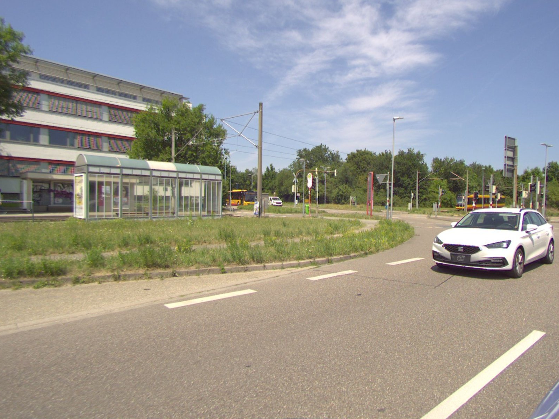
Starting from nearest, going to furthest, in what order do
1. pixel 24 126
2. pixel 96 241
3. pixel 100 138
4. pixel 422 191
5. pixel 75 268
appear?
pixel 75 268 < pixel 96 241 < pixel 24 126 < pixel 100 138 < pixel 422 191

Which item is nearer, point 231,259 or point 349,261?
point 231,259

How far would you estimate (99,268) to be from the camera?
6785mm

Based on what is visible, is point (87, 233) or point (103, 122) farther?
point (103, 122)

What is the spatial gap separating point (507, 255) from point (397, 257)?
341 cm

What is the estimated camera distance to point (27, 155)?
33.6 metres

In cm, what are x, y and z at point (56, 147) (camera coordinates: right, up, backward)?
(-2196, 590, -3514)

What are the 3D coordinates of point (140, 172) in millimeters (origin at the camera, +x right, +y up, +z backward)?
(-6544, 1698, -16660)

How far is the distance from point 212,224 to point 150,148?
1894 cm

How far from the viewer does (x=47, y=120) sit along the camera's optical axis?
34534mm

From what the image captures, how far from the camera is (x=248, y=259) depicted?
8.14m

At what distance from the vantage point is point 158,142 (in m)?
31.3

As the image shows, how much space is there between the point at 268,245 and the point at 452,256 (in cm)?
489

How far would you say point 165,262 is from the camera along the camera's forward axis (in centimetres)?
722

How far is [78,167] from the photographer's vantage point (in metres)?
15.8

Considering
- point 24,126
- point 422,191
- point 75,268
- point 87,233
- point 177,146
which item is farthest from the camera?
point 422,191

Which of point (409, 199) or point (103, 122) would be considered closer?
point (103, 122)

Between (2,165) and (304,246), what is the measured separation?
34419 millimetres

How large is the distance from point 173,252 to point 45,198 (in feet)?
76.0

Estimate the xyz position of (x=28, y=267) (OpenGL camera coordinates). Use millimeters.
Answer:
(-4396, -985, -6289)

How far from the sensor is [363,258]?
9873 mm

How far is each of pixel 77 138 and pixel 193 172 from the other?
24750mm

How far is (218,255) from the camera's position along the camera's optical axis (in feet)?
26.3
